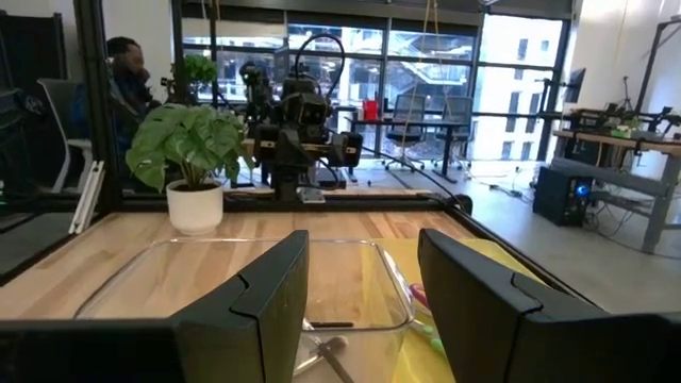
Has the point at (55, 296) got more than 0.96 meters of space between it and the camera? no
Camera distance of the point at (654, 154)? ~3.0 meters
From where this photo was taken, how far away is the point at (231, 221)? ~0.7 meters
Report the depth value at the point at (529, 160). ~4.8 meters
Looking at this photo, what's the depth of the point at (598, 219)? ~3.3 meters
Need depth of the point at (631, 57) from the camera. ~3.6 meters
What's the straight distance from the point at (55, 296) over to the point at (631, 57)? ~4.9 meters
